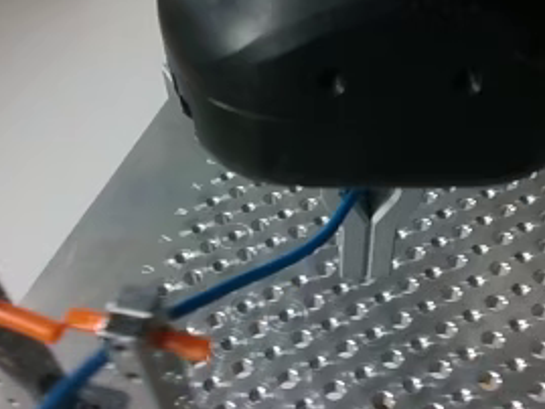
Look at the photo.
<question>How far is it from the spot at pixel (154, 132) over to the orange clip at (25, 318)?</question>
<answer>Estimated: 30.2 centimeters.</answer>
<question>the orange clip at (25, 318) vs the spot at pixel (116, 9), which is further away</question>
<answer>The spot at pixel (116, 9) is further.</answer>
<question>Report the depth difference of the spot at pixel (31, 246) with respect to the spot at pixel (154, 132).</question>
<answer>Looks like 95.0 centimeters.</answer>
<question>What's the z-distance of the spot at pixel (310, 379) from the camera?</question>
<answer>Depth: 25.1 centimeters.</answer>
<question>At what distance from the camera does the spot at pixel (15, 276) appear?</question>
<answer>Close to 127.8 centimeters.</answer>
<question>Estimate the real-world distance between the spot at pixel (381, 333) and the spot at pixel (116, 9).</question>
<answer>Straight line: 184.7 centimeters.</answer>
